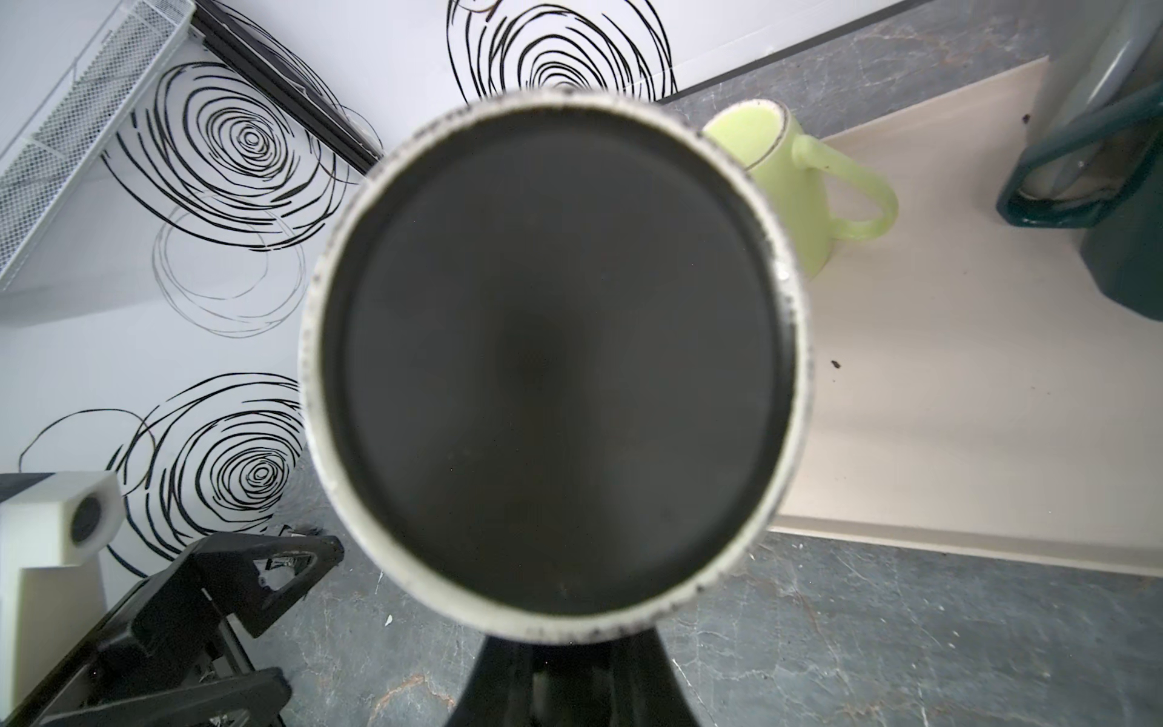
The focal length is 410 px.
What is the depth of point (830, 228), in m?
0.268
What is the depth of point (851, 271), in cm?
27.0
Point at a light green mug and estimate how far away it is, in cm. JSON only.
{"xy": [757, 132], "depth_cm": 22.8}
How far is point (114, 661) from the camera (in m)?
0.195
